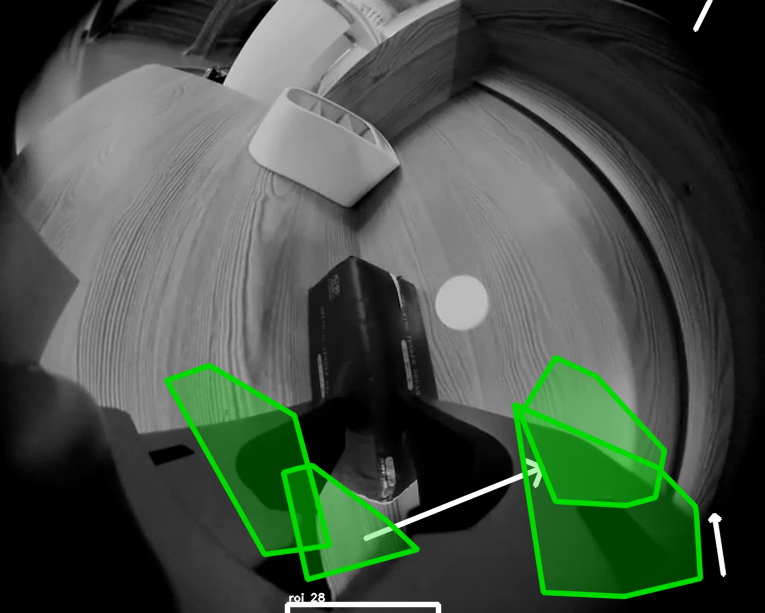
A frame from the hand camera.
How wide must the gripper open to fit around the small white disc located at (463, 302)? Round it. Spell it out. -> Five centimetres
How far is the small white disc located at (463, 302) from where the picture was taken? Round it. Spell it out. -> Fifteen centimetres
